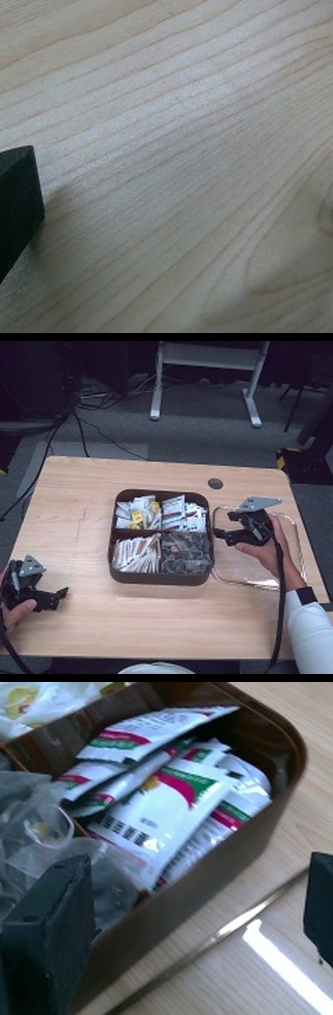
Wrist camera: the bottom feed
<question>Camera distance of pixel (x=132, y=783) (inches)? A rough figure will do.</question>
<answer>Pixel (x=132, y=783) sits about 8 inches away.</answer>
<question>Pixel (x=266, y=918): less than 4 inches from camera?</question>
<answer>no</answer>
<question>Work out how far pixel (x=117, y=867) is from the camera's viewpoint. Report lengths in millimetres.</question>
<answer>Pixel (x=117, y=867) sits about 152 millimetres away.</answer>
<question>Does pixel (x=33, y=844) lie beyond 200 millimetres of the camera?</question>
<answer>no</answer>
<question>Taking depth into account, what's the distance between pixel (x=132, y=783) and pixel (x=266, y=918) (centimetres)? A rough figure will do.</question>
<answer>roughly 11 centimetres</answer>
